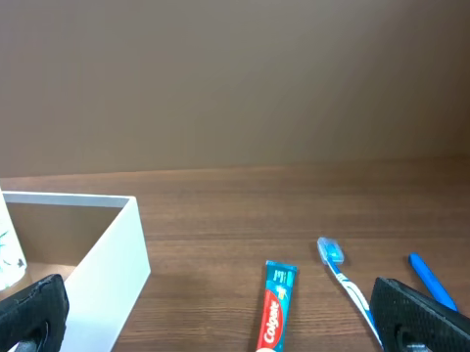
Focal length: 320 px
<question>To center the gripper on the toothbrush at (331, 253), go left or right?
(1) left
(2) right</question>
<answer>(2) right</answer>
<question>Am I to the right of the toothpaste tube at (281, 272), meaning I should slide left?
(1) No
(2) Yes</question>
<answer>(1) No</answer>
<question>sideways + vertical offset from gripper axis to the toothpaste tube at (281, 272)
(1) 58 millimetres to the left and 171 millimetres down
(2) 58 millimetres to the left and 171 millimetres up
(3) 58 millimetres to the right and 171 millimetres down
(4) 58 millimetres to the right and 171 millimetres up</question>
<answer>(3) 58 millimetres to the right and 171 millimetres down</answer>
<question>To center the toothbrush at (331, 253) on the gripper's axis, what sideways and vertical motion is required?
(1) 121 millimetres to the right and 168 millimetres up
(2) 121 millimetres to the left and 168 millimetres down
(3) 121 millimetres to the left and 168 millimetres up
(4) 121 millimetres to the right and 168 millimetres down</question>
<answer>(4) 121 millimetres to the right and 168 millimetres down</answer>
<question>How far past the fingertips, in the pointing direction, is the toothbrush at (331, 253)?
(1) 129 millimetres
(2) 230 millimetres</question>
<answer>(2) 230 millimetres</answer>
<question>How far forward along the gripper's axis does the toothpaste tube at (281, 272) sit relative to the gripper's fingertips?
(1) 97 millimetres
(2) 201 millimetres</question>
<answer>(2) 201 millimetres</answer>
